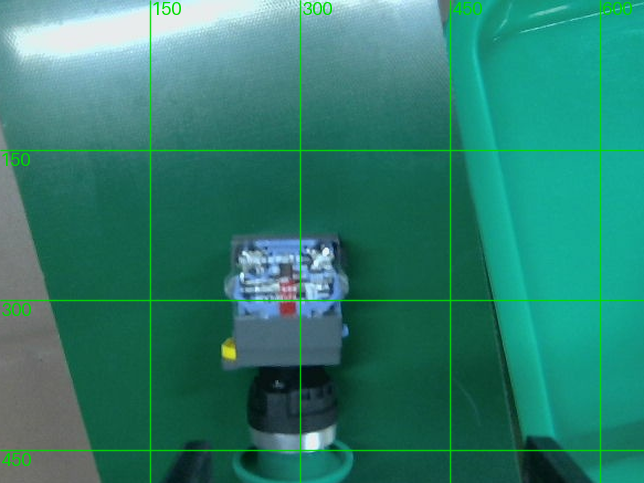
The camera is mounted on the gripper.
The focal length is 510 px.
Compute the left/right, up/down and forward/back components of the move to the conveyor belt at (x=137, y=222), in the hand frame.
7.5 centimeters left, 7.2 centimeters up, 1.5 centimeters forward
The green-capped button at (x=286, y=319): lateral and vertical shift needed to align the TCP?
2.4 centimeters left, 4.2 centimeters up
